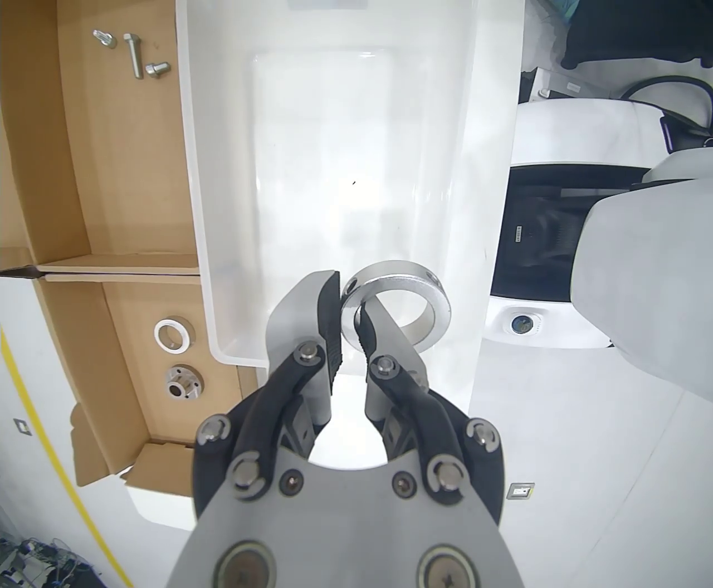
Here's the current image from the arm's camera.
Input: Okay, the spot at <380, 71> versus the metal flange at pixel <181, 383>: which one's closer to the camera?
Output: It's the spot at <380, 71>.
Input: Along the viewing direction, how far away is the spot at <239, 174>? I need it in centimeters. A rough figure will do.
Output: About 28 cm from the camera.
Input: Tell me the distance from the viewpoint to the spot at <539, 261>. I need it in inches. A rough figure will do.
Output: That's 26 in.
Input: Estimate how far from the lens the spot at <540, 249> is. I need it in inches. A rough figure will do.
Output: Around 26 in.
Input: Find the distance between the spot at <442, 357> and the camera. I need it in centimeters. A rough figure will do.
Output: The spot at <442, 357> sits about 33 cm away.
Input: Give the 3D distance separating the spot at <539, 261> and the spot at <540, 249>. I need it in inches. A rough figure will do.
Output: 1 in or so.
